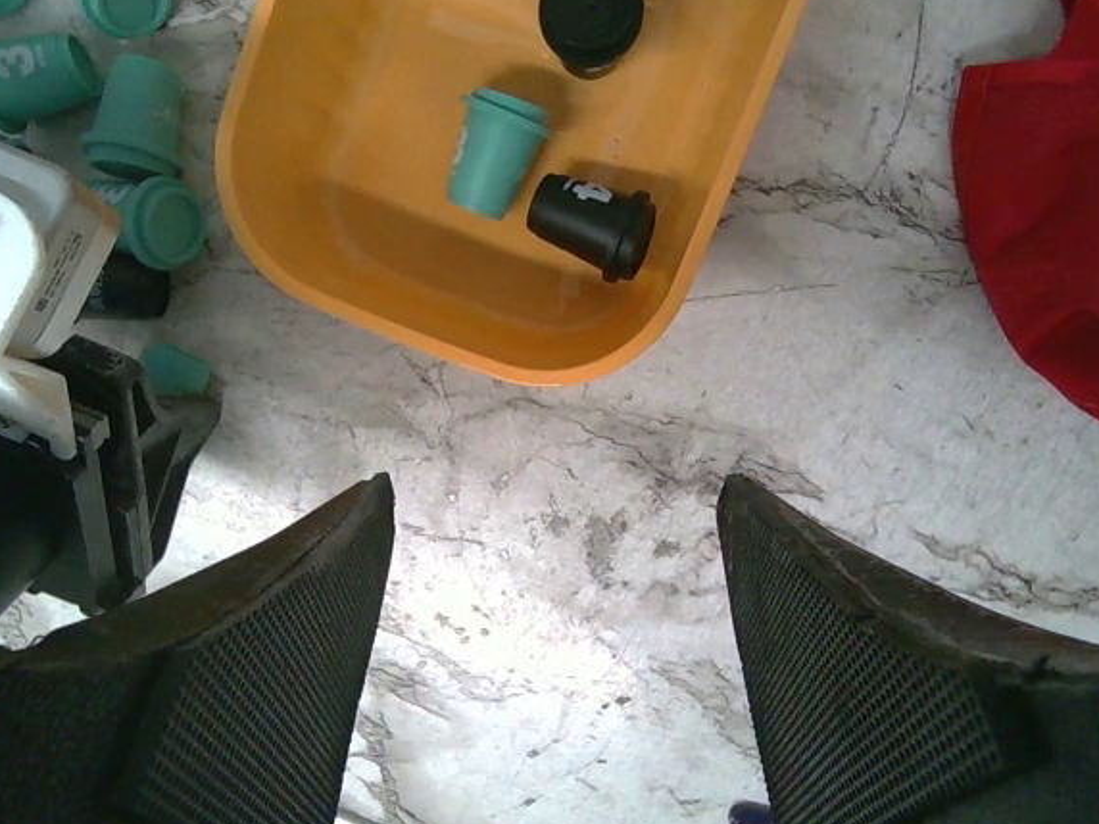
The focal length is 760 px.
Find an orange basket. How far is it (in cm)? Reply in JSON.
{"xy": [373, 39], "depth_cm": 29.9}
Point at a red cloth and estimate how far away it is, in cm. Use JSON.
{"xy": [1065, 141], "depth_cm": 27.2}
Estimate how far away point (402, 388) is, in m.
0.318
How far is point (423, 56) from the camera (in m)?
0.301
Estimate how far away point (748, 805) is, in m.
0.327
